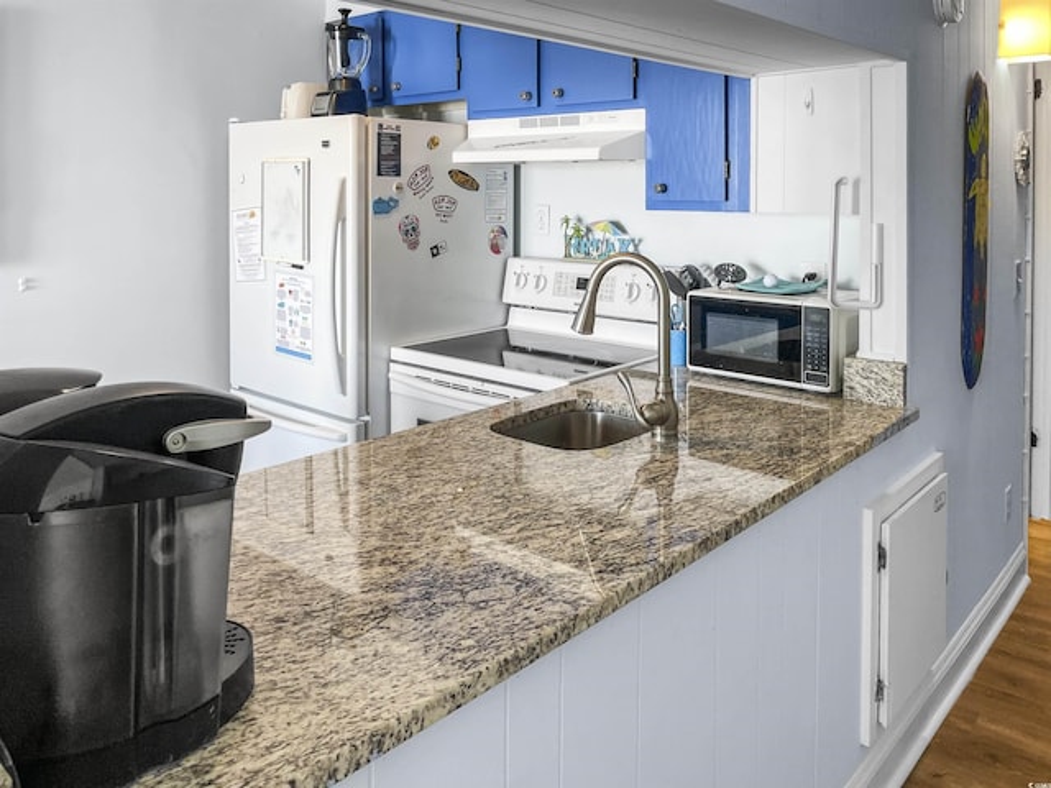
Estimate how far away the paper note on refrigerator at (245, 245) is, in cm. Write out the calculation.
Edge pixels: (242, 209), (249, 282)
Actual size ≈ 27.4 cm
Size in the image = √((249 - 242)² + (282 - 209)²) = 73 px
Focal length ≈ 990 px
Distance from the camera = focal length × actual size / size in the image = 990 × 27.4 / 73 = 371.6 cm
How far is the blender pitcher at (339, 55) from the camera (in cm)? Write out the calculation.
Edge pixels: (346, 8), (339, 116)
Actual size ≈ 40.6 cm
Size in the image = √((346 - 339)² + (116 - 8)²) = 108 px
Distance from the camera = focal length × actual size / size in the image = 990 × 40.6 / 108 = 372.2 cm
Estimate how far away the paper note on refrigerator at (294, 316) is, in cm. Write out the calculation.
Edge pixels: (297, 272), (295, 357)
Actual size ≈ 29.9 cm
Size in the image = √((297 - 295)² + (357 - 272)²) = 85 px
Distance from the camera = focal length × actual size / size in the image = 990 × 29.9 / 85 = 348.2 cm
